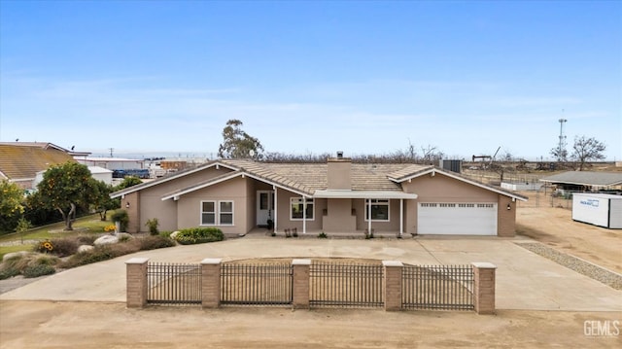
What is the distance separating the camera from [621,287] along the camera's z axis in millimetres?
14930

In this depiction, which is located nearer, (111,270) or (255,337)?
(255,337)

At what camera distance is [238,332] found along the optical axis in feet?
34.4

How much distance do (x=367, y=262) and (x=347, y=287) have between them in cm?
386

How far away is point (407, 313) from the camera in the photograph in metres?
11.8

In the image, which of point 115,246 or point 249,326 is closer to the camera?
point 249,326

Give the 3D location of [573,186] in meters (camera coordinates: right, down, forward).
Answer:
(31.88, 1.41, 54.97)

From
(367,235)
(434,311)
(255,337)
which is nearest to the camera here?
(255,337)

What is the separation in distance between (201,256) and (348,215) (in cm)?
923

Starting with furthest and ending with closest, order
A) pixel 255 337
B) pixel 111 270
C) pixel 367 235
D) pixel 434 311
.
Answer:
1. pixel 367 235
2. pixel 111 270
3. pixel 434 311
4. pixel 255 337

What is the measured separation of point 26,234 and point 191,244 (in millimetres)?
9684

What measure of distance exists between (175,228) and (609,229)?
26822 mm

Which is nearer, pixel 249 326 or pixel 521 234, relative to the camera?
pixel 249 326

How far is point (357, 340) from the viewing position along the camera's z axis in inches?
398

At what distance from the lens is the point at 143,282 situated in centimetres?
1211

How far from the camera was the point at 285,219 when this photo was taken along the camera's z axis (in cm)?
2575

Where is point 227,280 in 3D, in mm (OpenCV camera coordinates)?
(-2563, 3268, 13984)

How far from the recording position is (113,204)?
29.0 meters

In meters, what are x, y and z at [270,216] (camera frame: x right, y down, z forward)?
(-2.42, 2.51, 27.25)

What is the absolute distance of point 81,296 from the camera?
13023 millimetres

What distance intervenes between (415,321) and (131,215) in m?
18.7

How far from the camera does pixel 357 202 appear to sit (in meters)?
25.9

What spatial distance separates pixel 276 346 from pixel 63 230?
1985cm
